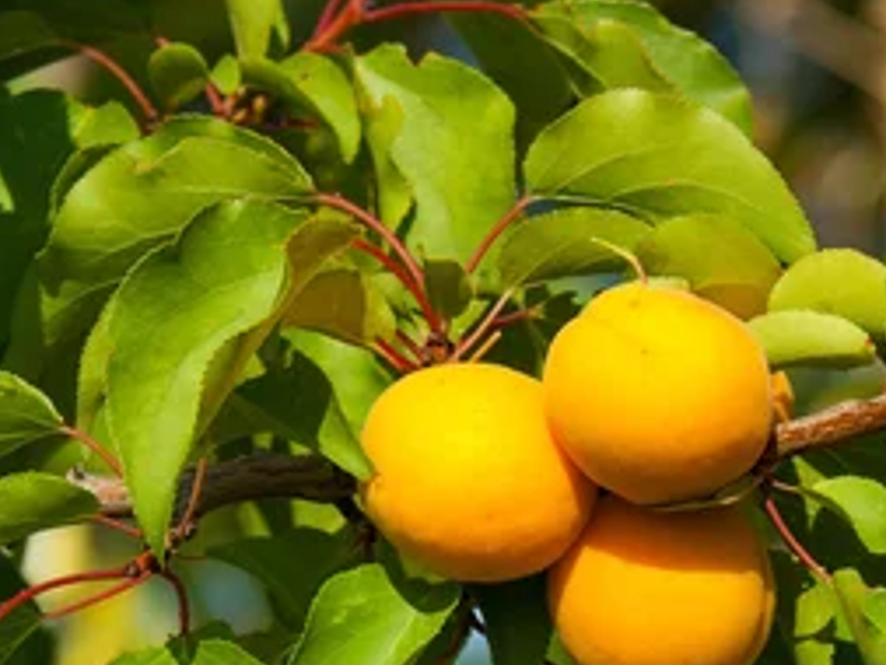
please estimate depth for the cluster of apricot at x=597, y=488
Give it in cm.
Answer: 77.6cm
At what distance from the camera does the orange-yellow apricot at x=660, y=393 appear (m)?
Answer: 0.743m
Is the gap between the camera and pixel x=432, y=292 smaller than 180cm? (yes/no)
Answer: Yes
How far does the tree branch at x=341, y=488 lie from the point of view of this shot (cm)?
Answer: 80.6cm
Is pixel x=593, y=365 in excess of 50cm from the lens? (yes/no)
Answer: Yes
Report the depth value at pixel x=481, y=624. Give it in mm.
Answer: 800mm
